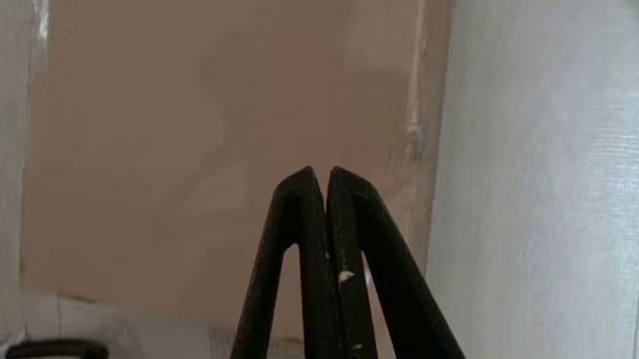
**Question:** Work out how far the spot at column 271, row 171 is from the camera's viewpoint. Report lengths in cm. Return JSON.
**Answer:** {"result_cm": 50.0}

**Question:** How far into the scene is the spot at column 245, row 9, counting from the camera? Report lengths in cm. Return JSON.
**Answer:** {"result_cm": 49.3}

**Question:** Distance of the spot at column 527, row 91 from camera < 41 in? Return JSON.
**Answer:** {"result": true}

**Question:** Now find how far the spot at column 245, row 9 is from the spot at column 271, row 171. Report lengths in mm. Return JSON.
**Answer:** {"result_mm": 123}

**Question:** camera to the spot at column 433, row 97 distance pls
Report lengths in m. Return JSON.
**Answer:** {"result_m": 0.526}

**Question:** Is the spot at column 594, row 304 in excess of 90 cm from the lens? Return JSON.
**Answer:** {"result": false}

